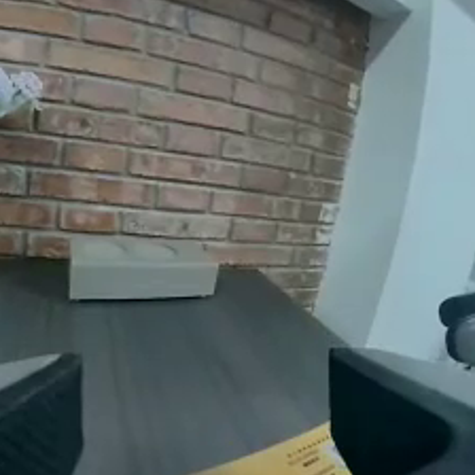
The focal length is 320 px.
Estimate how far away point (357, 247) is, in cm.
73.8
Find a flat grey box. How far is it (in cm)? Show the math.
Location: (143, 278)
Opposite edges: (71, 268), (217, 268)
Size in pixels = 217 - 71 = 146 px
Actual size: about 23.5 cm
Distance = focal length * actual size / size in pixels = 320 * 23.5 / 146 = 51.5 cm
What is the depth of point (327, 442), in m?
0.265
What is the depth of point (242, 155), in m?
0.679
